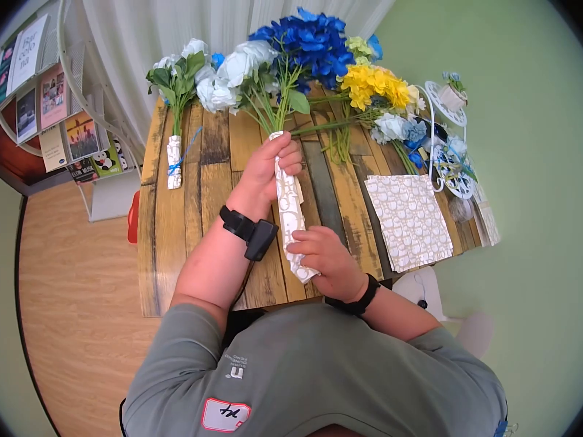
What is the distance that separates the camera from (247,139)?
1.928 feet

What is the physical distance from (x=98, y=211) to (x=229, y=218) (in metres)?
1.285

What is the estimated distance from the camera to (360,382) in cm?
19.4

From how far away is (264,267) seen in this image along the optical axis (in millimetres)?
475

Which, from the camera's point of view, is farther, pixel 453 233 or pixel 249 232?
pixel 453 233

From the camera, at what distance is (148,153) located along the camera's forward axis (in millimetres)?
511

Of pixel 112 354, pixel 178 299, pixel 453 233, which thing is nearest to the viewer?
pixel 178 299

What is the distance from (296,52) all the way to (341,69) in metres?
0.096

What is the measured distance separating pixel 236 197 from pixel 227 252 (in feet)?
0.313

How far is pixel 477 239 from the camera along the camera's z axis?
0.641 m

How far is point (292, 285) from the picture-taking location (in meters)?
0.475

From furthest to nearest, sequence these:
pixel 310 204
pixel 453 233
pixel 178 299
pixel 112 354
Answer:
pixel 112 354 > pixel 453 233 > pixel 310 204 > pixel 178 299

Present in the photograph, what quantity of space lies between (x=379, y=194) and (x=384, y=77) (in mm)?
342

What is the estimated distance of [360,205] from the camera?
574 mm

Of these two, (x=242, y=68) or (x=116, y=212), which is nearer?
(x=242, y=68)

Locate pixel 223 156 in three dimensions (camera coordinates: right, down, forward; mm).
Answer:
(-176, -161, 549)

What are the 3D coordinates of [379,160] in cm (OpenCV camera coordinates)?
(27.3, -18.3, 64.6)

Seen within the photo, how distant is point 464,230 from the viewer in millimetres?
636

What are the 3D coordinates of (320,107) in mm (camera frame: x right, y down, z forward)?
(97, -369, 678)

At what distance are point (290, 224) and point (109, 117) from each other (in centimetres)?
95.7

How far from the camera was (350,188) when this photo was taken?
1.931 ft

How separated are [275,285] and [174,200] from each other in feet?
1.013
